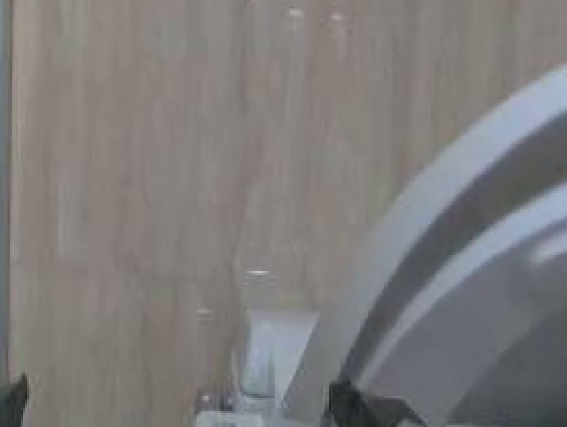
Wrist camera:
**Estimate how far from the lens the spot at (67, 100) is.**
Somewhere near 94.9 cm.

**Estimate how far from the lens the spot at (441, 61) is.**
Somewhere near 104.1 cm.

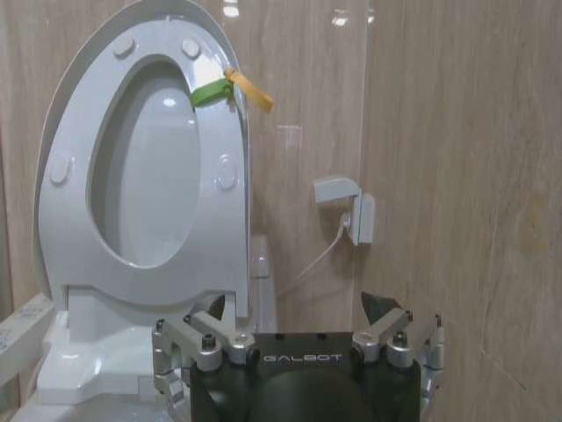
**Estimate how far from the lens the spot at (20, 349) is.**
Somewhere near 50.4 cm.

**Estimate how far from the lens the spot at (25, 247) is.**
Somewhere near 84.7 cm.

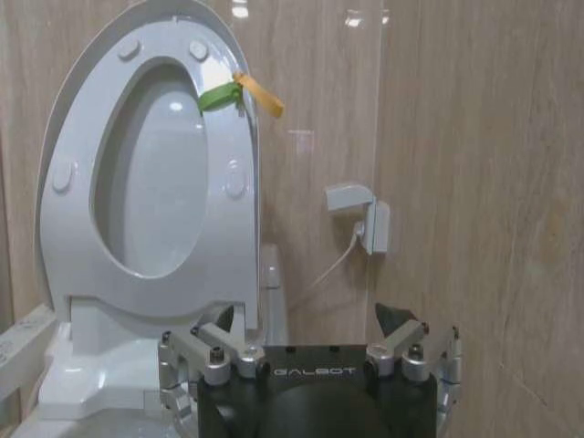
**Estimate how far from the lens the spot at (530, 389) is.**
Somewhere near 29.9 cm.

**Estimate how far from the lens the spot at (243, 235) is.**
Somewhere near 49.3 cm.

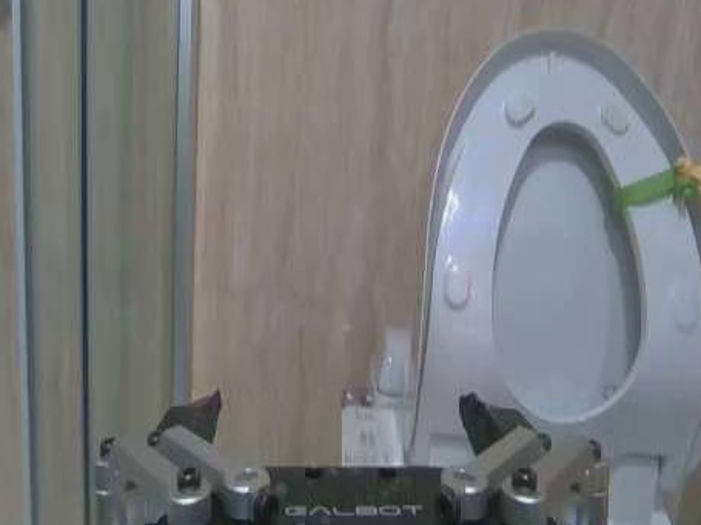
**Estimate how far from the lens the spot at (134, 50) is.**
Somewhere near 77.0 cm.

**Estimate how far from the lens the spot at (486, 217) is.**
Somewhere near 67.7 cm.

